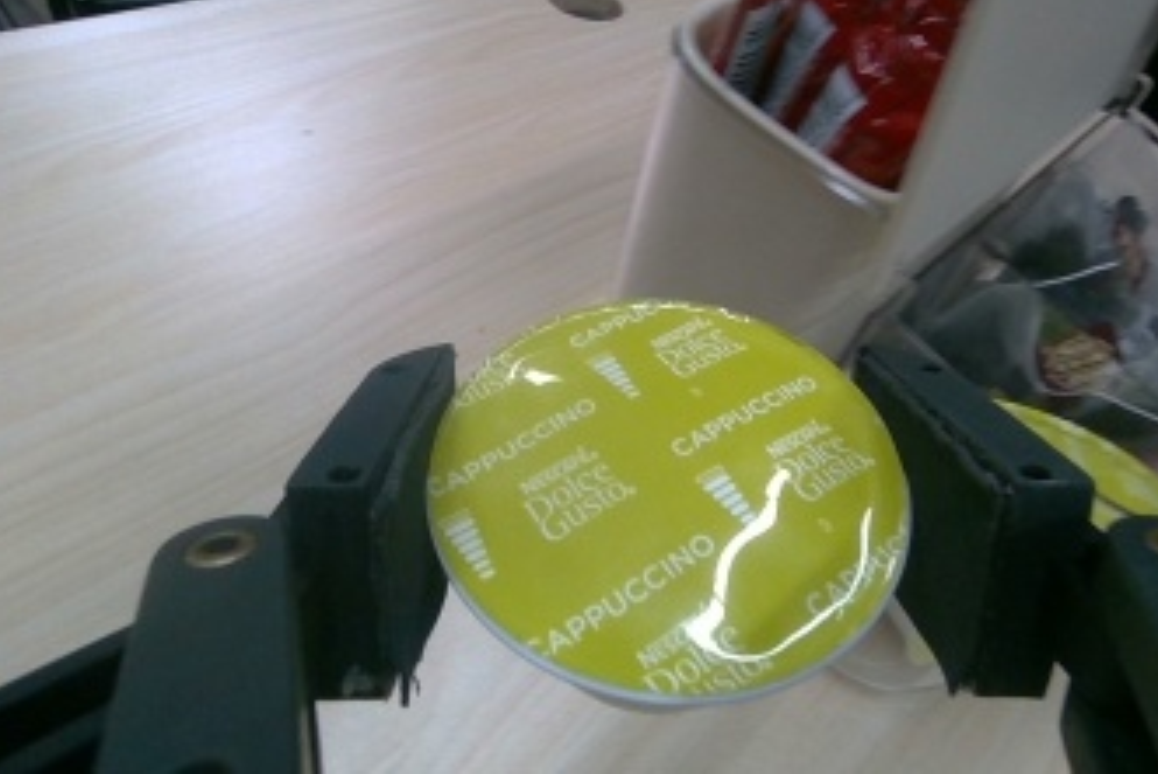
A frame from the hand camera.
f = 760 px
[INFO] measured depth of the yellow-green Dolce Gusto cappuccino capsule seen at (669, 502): 8.1 cm
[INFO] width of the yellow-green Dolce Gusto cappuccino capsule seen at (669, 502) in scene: 5.2 cm
